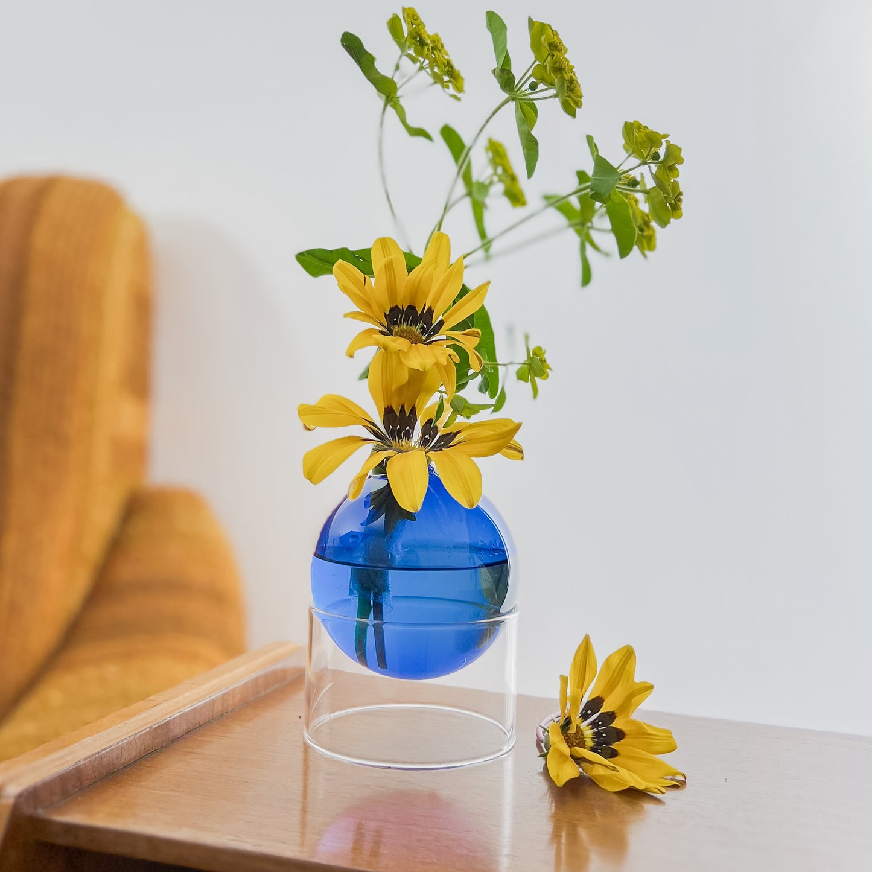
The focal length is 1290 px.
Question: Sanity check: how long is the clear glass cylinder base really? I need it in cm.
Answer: ~8.2 cm

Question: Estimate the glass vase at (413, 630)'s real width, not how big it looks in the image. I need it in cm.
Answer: ~7.8 cm

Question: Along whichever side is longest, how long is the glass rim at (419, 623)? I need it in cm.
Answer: ~7.8 cm

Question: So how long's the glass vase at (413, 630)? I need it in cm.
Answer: ~11.2 cm

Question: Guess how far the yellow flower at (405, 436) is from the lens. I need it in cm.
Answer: ~48.9 cm

